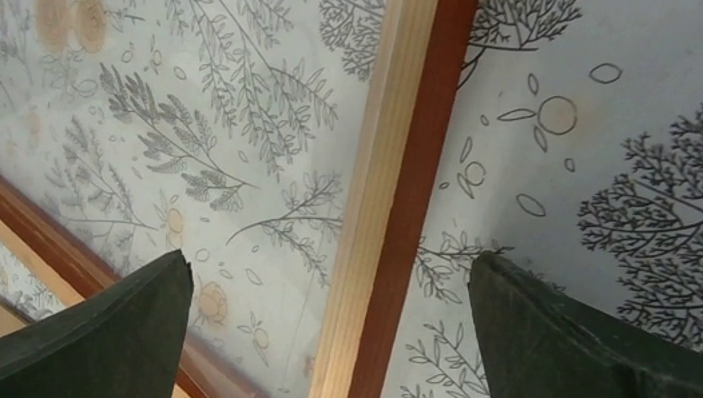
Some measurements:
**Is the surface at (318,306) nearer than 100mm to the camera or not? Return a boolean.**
false

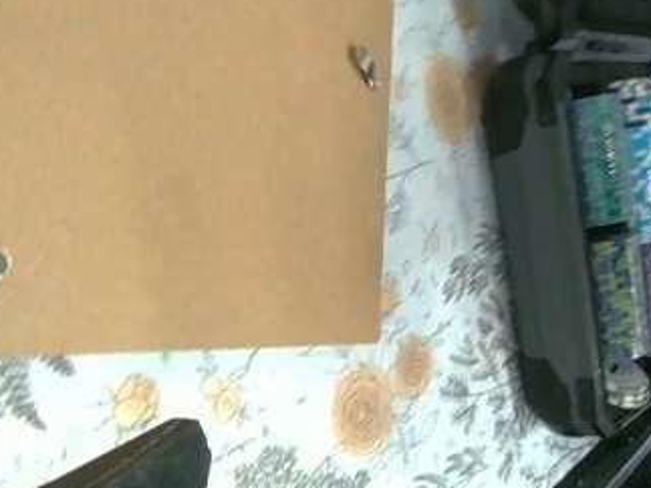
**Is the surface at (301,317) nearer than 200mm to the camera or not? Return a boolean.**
false

